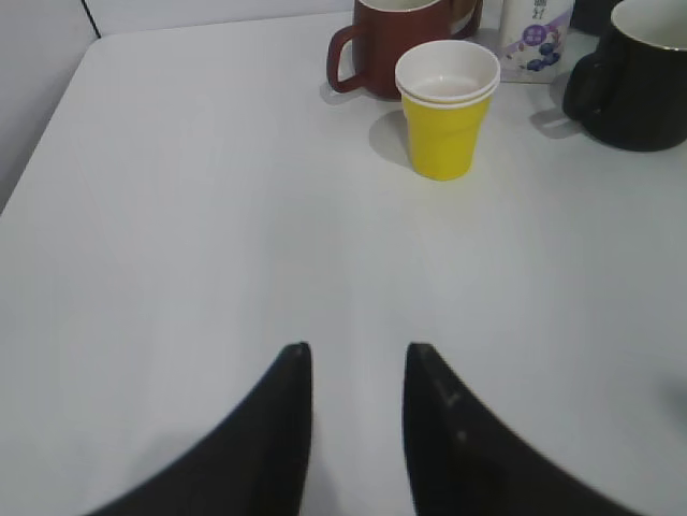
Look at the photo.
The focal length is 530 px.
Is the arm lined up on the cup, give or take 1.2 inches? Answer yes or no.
no
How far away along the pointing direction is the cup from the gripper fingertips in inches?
10.2
